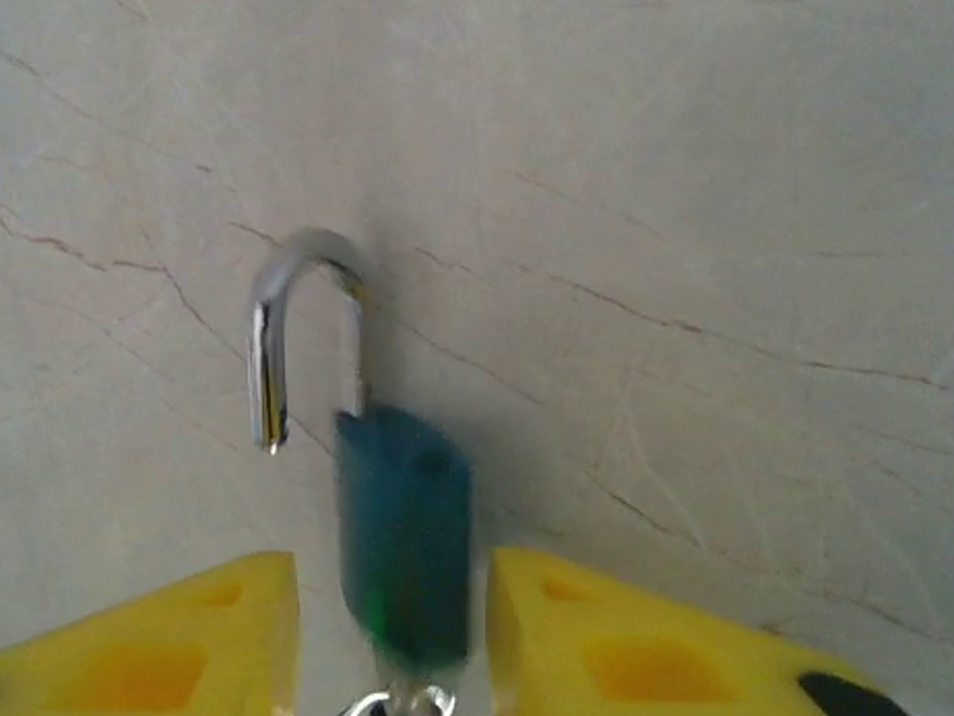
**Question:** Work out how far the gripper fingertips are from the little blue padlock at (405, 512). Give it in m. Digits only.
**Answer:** 0.010

